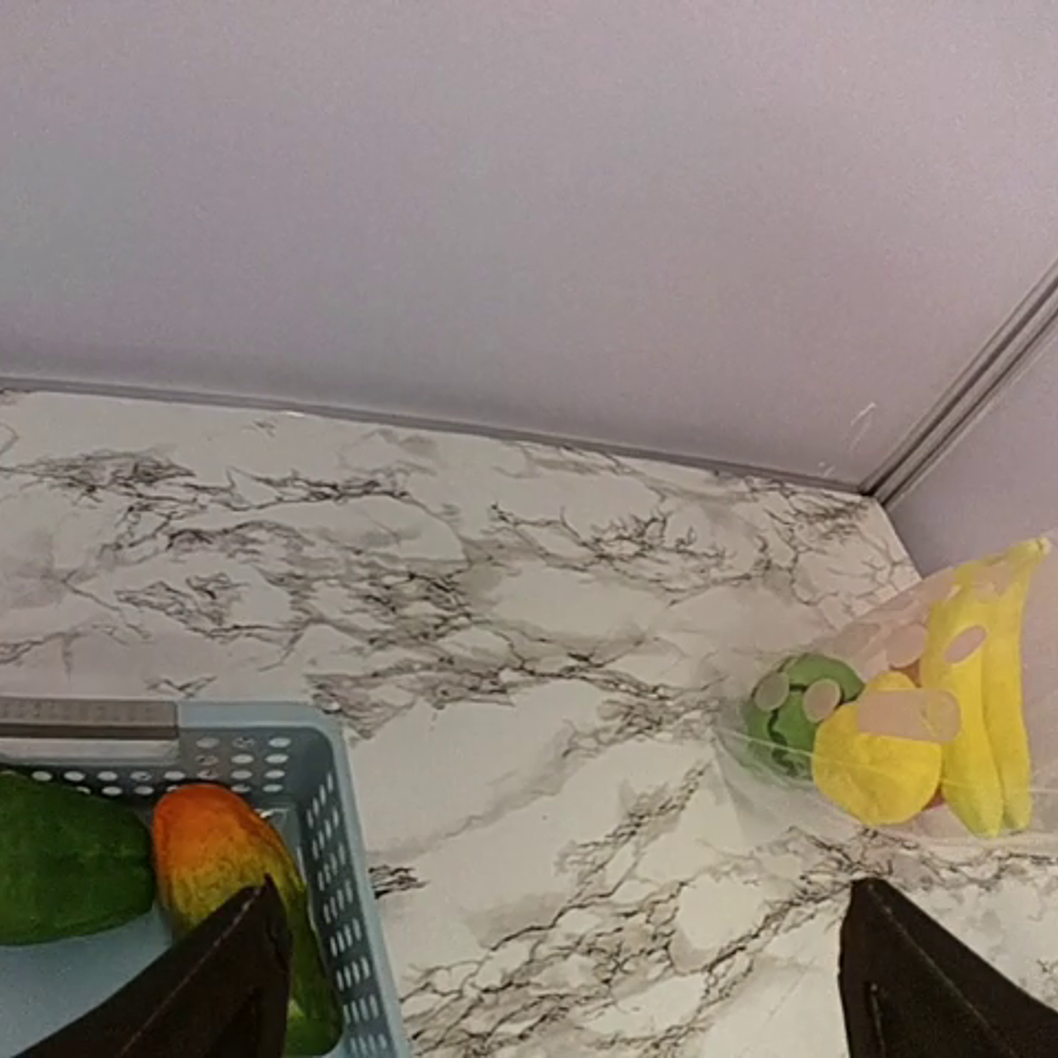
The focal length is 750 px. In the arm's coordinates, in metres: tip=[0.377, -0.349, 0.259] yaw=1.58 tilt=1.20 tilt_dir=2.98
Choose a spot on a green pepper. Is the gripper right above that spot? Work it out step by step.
Green pepper: pixel (47, 860)
Going straight down, the gripper lands at: (338, 1022)
Gap right in the picture ≈ -0.121 m
Gap up in the picture ≈ 0.034 m
Picture right, in the arm's axes = (cos(yaw), sin(yaw)) = (cos(1.58), sin(1.58)) = (-0.009, 1.000)
Picture up, in the arm's axes = (-sin(yaw), cos(yaw)) = (-1.000, -0.009)
Move = gap right × picture right + gap up × picture up = -0.121 × (-0.009, 1.000) + 0.034 × (-1.000, -0.009) = (-0.033, -0.121) m
New position = tip + move = (0.377, -0.349) + (-0.033, -0.121) = (0.344, -0.470) m
Distance to move = √((-0.033)² + (-0.121)²) = 0.125 m
Lined up (within 0.02 m)? 0.125 ≥ 0.02, so no
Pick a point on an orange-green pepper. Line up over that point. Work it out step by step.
Orange-green pepper: pixel (217, 854)
Going straight down, the gripper lands at: (338, 1022)
Gap right in the picture ≈ -0.056 m
Gap up in the picture ≈ 0.057 m
Picture right, in the arm's axes = (cos(yaw), sin(yaw)) = (cos(1.58), sin(1.58)) = (-0.009, 1.000)
Picture up, in the arm's axes = (-sin(yaw), cos(yaw)) = (-1.000, -0.009)
Move = gap right × picture right + gap up × picture up = -0.056 × (-0.009, 1.000) + 0.057 × (-1.000, -0.009) = (-0.056, -0.057) m
New position = tip + move = (0.377, -0.349) + (-0.056, -0.057) = (0.321, -0.406) m
Distance to move = √((-0.056)² + (-0.057)²) = 0.080 m
Lined up to begin with (within 0.02 m)? 0.080 ≥ 0.02, so no
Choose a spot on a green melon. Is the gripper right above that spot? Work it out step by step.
Green melon: pixel (794, 710)
Going straight down, the gripper lands at: (338, 1022)
Gap right in the picture ≈ 0.247 m
Gap up in the picture ≈ 0.190 m
Picture right, in the arm's axes = (cos(yaw), sin(yaw)) = (cos(1.58), sin(1.58)) = (-0.009, 1.000)
Picture up, in the arm's axes = (-sin(yaw), cos(yaw)) = (-1.000, -0.009)
Move = gap right × picture right + gap up × picture up = 0.247 × (-0.009, 1.000) + 0.190 × (-1.000, -0.009) = (-0.192, 0.245) m
New position = tip + move = (0.377, -0.349) + (-0.192, 0.245) = (0.185, -0.104) m
Distance to move = √((-0.192)² + 0.245²) = 0.311 m
Lined up (within 0.02 m)? 0.311 ≥ 0.02, so no
